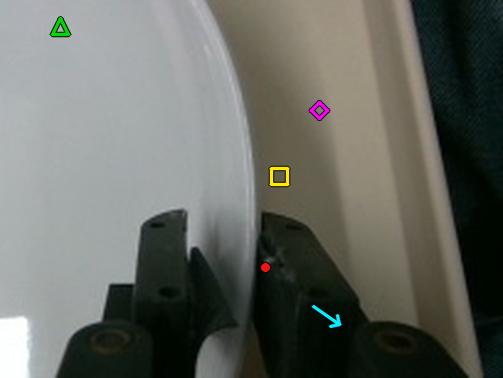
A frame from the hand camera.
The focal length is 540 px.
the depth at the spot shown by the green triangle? 163 millimetres
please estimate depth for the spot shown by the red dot 88 millimetres
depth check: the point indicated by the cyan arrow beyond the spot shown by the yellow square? no
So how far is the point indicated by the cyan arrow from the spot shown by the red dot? 18 millimetres
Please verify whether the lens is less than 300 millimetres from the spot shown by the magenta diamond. yes
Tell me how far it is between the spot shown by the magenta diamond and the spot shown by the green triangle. 87 millimetres
